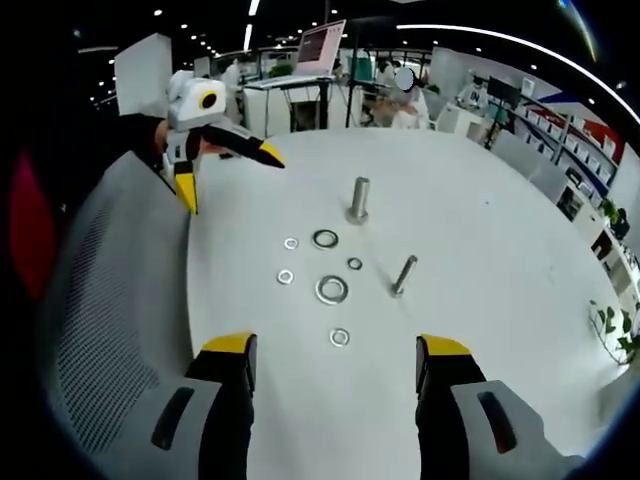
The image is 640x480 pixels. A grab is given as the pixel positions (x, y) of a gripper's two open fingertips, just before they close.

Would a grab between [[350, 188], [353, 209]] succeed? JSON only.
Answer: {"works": true}

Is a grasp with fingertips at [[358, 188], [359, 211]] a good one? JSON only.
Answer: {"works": true}

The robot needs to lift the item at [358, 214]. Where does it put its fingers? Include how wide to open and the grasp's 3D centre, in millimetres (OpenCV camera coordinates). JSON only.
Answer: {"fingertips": [[342, 193], [376, 206]], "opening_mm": 52, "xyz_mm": [43, -61, 283]}

